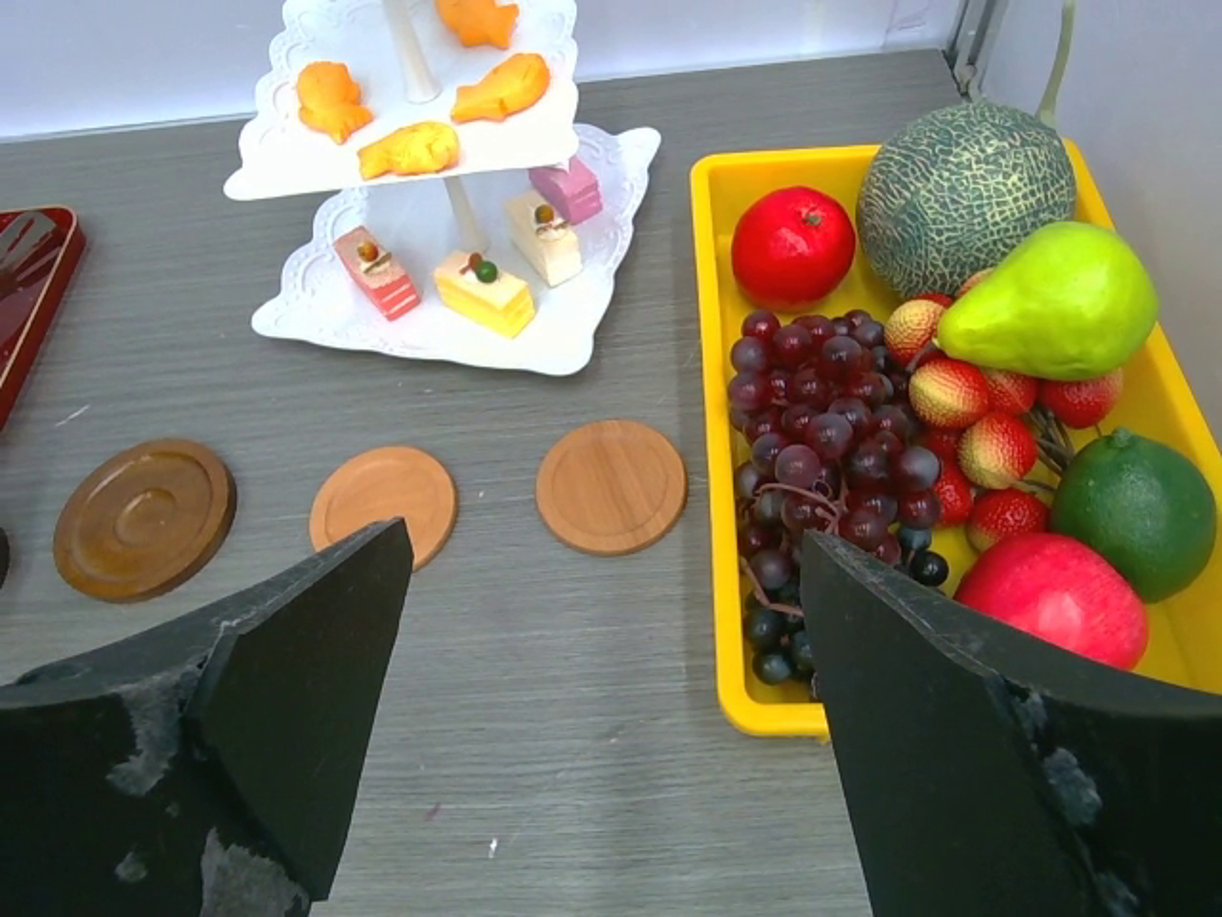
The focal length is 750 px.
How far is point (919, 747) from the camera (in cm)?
9.3
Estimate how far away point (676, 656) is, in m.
0.393
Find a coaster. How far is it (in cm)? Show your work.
Position in the image: (613, 478)
Edge pixels: (537, 488), (686, 488)
Span in the image = 686 − 537 = 149 px
Real span ≈ 8.8 cm
Distance = focal length × real span ÷ span in the image = 750 × 8.8 ÷ 149 = 44.3 cm
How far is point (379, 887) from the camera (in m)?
0.350
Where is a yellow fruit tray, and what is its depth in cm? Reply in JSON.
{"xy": [1156, 409], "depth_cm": 38.2}
